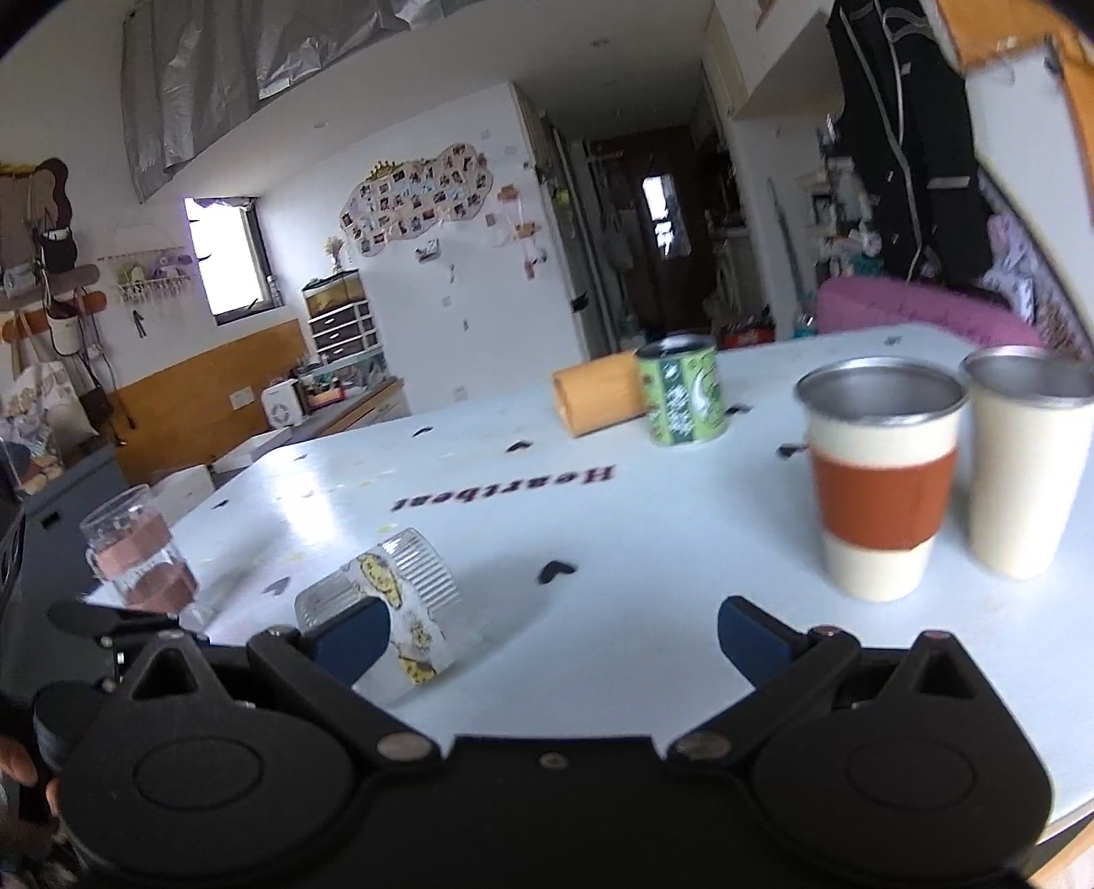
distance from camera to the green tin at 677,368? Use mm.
Around 426 mm.
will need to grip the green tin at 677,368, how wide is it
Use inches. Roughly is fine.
3 in or so.
